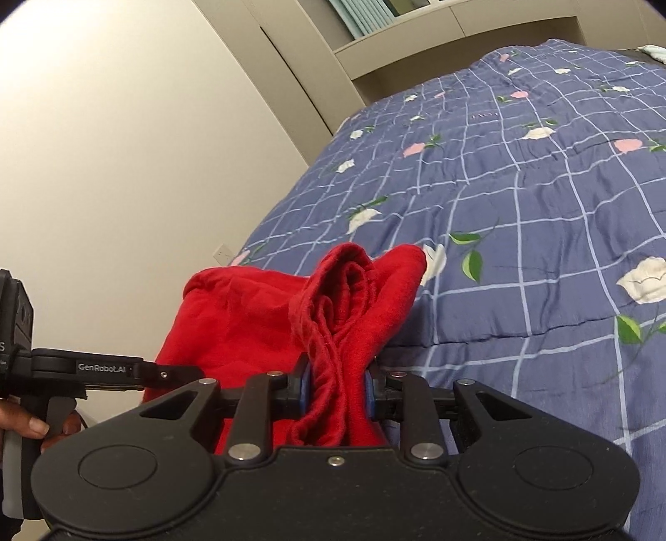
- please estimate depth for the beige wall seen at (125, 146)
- 96.4cm
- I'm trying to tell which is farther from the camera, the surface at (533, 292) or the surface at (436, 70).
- the surface at (436, 70)
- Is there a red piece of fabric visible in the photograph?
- Yes, there is.
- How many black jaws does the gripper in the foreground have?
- Two jaws.
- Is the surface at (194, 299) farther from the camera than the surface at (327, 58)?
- no
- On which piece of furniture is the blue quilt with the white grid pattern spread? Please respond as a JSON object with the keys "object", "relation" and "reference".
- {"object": "blue quilt", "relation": "on", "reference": "bed"}
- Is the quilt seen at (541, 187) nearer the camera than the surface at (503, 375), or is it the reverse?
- the surface at (503, 375)
